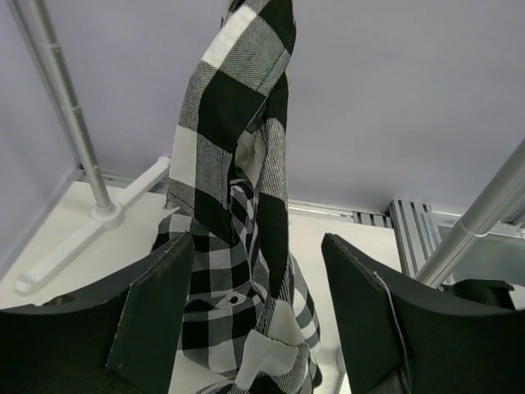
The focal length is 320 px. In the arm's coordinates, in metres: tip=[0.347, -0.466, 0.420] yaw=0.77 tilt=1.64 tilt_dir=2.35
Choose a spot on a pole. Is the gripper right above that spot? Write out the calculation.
Pole: pixel (502, 193)
Going straight down, the gripper lands at: (259, 241)
Offset right in the image ≈ 0.163 m
Offset up in the image ≈ 0.062 m
Image right, in the arm's axes = (cos(yaw), sin(yaw)) = (cos(0.77), sin(0.77)) = (0.718, 0.696)
Image up, in the arm's axes = (-sin(yaw), cos(yaw)) = (-0.696, 0.718)
Move = offset right × image right + offset up × image up = 0.163 × (0.718, 0.696) + 0.062 × (-0.696, 0.718) = (0.074, 0.158) m
New position = tip + move = (0.347, -0.466) + (0.074, 0.158) = (0.421, -0.308) m
Length of the move = √(0.074² + 0.158²) = 0.174 m
Lined up (within 0.02 m)? 0.174 ≥ 0.02, so no
